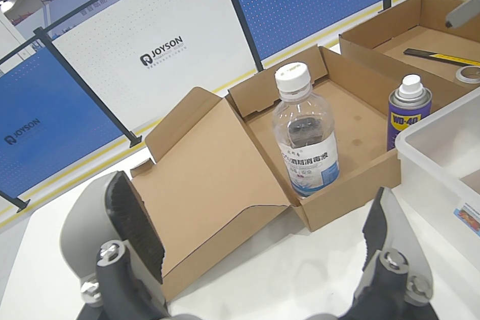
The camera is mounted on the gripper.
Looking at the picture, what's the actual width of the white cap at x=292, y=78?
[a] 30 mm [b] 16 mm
a
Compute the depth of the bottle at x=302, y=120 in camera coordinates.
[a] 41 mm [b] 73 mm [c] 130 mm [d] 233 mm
d
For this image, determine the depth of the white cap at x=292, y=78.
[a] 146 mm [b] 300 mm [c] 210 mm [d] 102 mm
c
